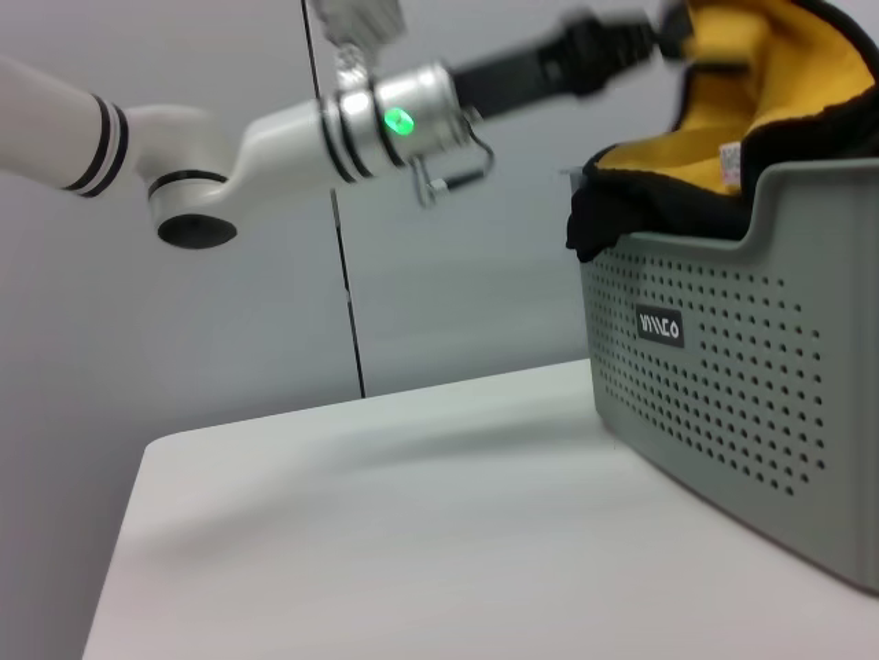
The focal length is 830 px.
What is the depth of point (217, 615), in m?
0.445
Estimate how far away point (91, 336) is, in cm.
78.8
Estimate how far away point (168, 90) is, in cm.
76.7
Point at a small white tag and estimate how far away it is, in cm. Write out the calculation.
Position in the image: (734, 165)
Edges: (730, 143), (730, 186)
Apparent size = 186 − 143 = 43 px
True size ≈ 2.4 cm
Distance = focal length × true size ÷ apparent size = 830 × 2.4 ÷ 43 = 46.3 cm
